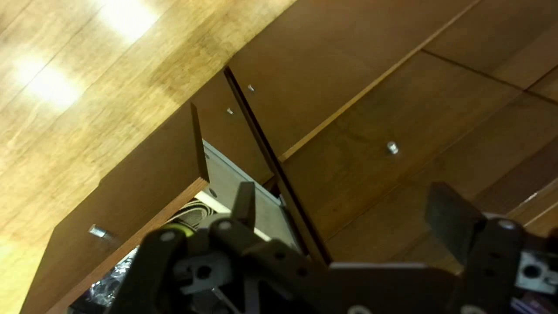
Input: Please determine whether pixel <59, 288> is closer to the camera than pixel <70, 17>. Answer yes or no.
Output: Yes
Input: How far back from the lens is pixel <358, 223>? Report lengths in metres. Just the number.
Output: 0.463
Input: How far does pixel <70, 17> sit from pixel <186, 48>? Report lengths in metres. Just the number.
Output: 0.357
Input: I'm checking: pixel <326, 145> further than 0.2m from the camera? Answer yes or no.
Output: Yes
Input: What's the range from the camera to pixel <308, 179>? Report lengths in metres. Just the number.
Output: 0.583
